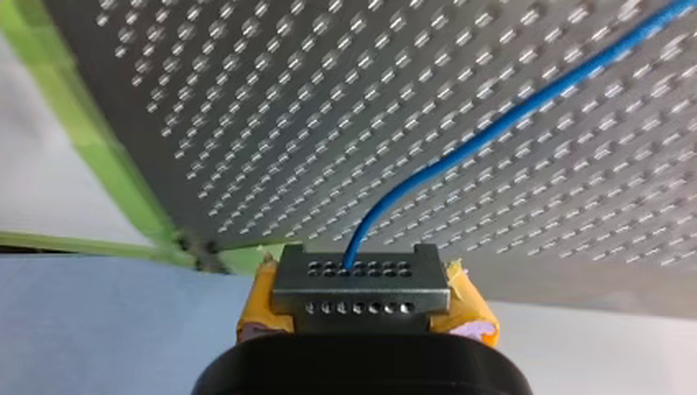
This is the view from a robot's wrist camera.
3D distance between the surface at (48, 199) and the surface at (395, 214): 32.1 centimetres
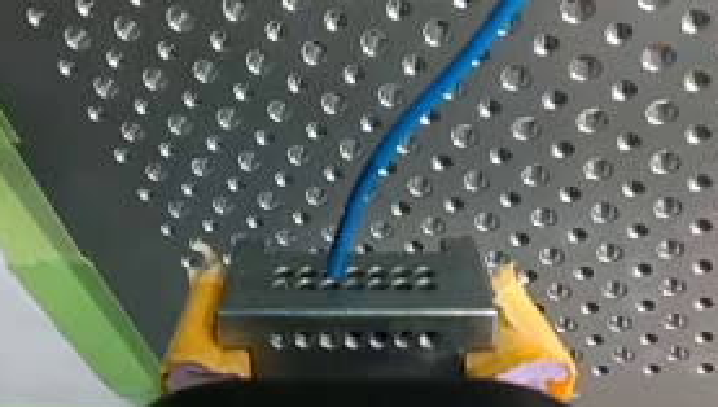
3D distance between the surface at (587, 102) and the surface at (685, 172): 4.3 centimetres
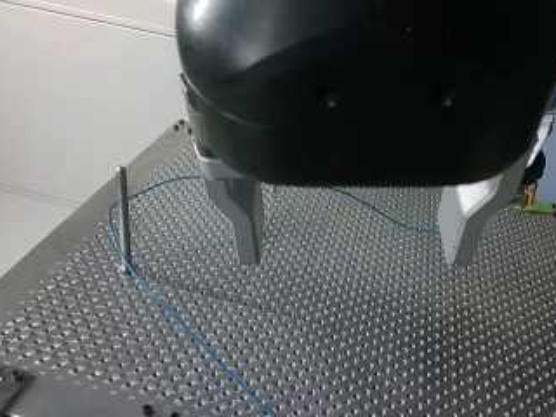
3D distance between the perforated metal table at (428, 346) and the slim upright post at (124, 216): 41.8 centimetres
